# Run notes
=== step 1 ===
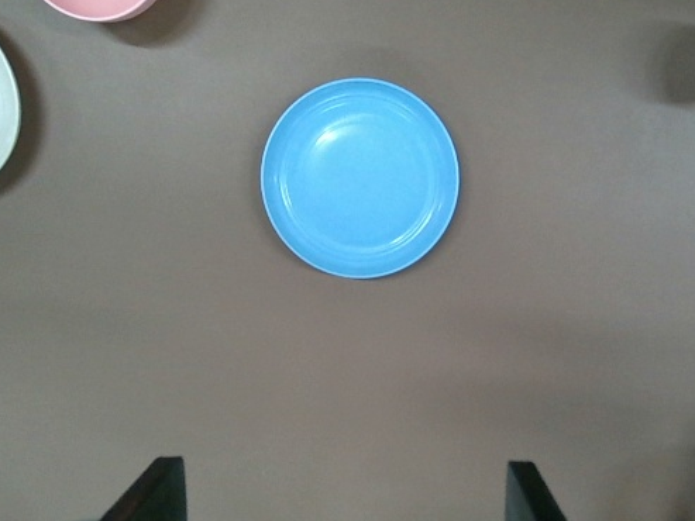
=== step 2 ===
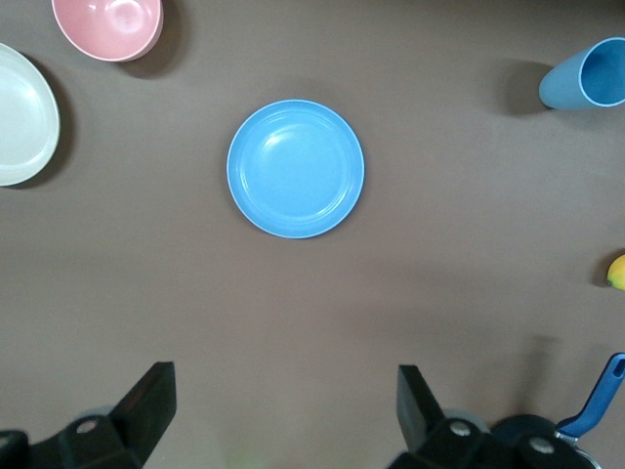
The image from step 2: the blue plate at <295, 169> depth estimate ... 564 millimetres
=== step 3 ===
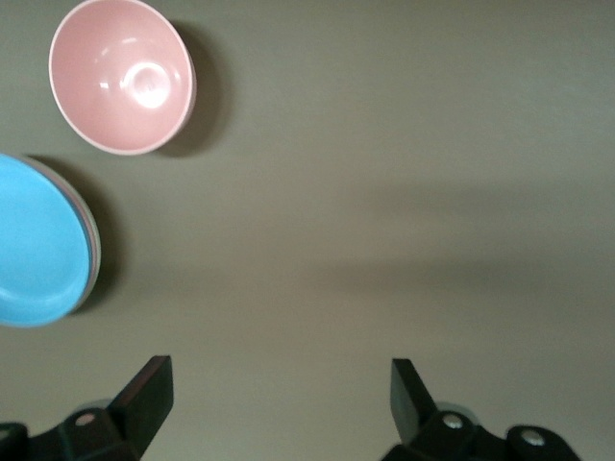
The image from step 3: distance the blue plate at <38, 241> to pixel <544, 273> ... 567 millimetres
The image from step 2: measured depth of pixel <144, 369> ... 630 millimetres
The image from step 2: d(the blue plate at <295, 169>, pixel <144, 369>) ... 419 millimetres
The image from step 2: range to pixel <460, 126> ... 558 millimetres
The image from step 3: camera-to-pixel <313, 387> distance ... 456 millimetres
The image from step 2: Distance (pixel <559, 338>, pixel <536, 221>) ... 207 millimetres
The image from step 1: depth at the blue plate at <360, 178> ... 567 millimetres
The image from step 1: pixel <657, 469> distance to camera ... 604 millimetres
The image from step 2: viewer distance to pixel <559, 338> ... 625 millimetres
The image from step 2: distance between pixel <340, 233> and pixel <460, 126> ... 239 millimetres
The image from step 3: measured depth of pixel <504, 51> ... 353 millimetres
